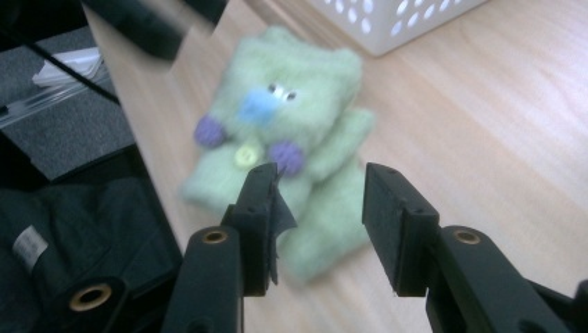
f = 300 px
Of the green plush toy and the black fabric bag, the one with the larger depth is the black fabric bag.
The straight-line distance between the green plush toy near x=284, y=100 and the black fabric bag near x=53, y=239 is 25 cm.
